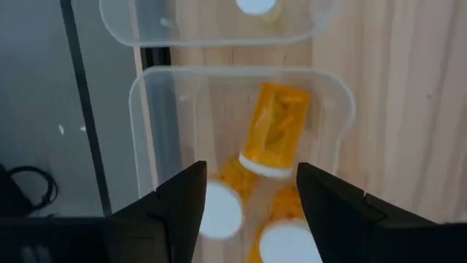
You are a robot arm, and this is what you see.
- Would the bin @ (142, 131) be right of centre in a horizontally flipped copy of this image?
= yes
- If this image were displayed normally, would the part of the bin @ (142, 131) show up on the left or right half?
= left
